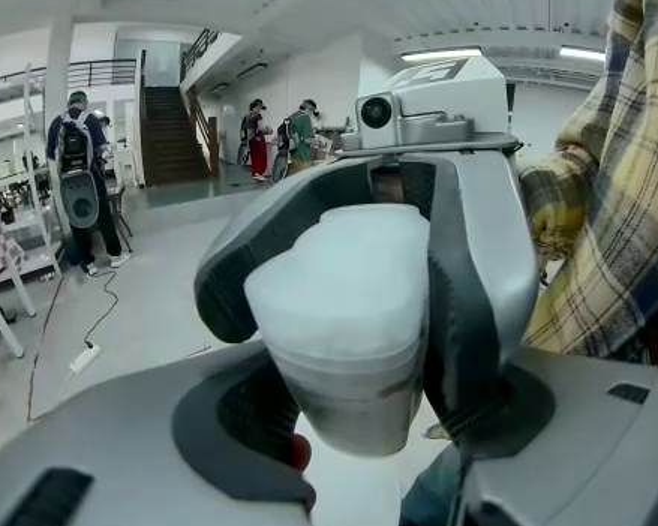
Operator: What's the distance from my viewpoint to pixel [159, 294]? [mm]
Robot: 1601 mm.
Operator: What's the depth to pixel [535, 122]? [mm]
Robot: 2711 mm.
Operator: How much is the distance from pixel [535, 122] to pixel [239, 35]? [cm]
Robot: 539.4 cm.
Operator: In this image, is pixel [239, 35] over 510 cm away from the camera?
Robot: No.
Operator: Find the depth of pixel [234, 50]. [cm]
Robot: 270.1 cm.
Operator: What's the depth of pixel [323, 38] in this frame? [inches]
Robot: 100.8 in.
